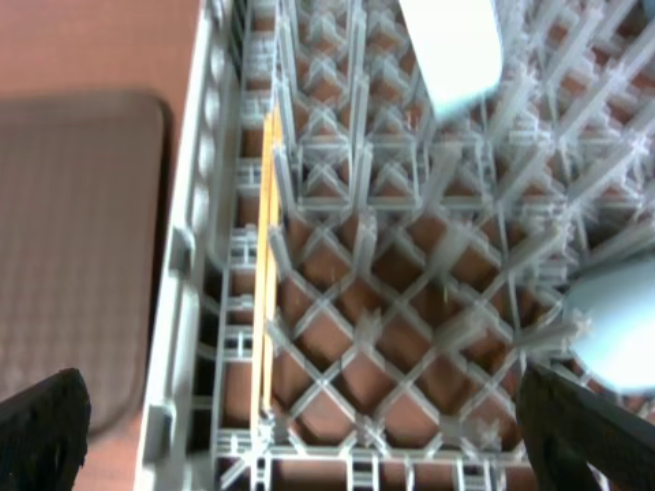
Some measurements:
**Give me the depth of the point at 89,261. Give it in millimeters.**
339 mm.

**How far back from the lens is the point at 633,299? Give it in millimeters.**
247 mm.

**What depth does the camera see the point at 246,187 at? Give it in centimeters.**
34.7 cm.

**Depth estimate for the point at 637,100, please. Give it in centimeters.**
36.7 cm.

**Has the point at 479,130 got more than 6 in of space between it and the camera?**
Yep.

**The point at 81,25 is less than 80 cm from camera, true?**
Yep.

